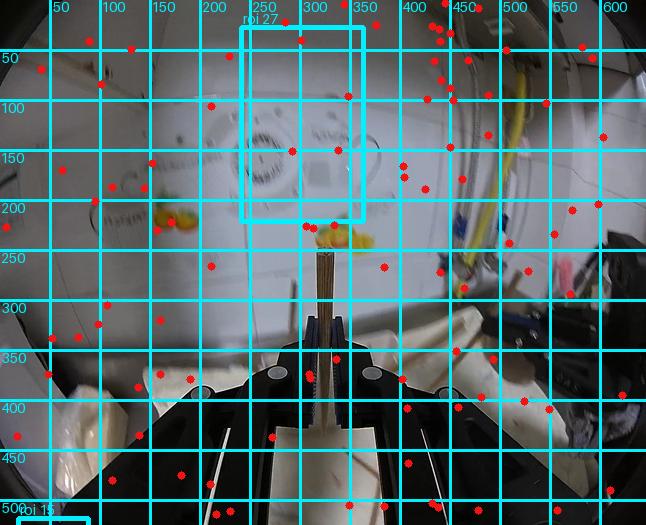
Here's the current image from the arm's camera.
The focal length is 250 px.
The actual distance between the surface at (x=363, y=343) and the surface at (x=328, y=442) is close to 175 mm.
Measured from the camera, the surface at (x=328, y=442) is 314 mm away.
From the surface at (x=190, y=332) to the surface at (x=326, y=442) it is 276 mm.
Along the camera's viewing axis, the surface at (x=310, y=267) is 376 mm out.
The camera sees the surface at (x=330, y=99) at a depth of 287 mm.
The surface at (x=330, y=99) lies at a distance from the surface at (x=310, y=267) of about 246 mm.
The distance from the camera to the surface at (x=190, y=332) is 344 mm.
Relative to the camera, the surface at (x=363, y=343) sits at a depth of 355 mm.
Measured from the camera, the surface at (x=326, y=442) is 315 mm away.
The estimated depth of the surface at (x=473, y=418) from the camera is 50 mm.
